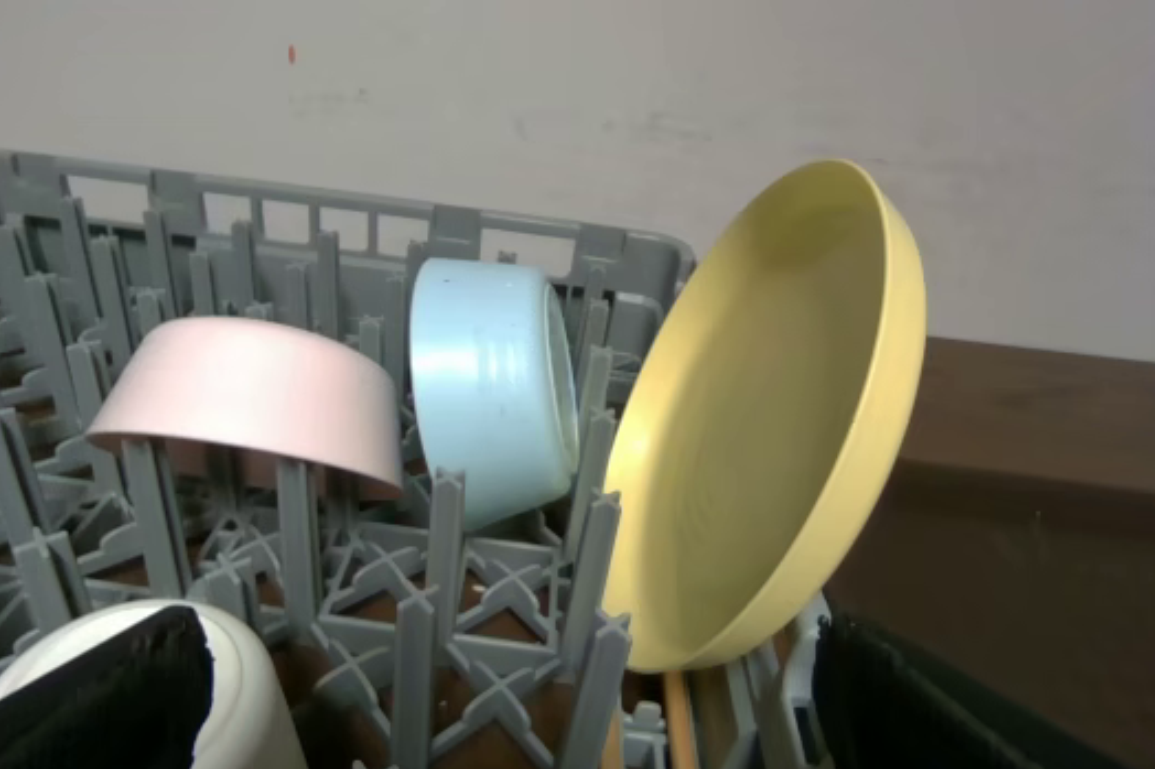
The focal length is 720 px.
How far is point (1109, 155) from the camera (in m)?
0.538
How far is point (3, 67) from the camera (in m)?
0.555
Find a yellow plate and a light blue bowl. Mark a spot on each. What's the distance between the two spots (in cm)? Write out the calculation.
Yellow plate: pixel (768, 410), depth ≈ 27.0 cm
Light blue bowl: pixel (492, 373), depth ≈ 26.2 cm
Difference across the image ≈ 10.5 cm
Depth difference = 27.0 − 26.2 = 0.8 cm
Distance = √(difference across the image² + depth difference²) = √(10.5² + 0.8²) = 10.5 cm
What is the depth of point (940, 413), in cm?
50.5
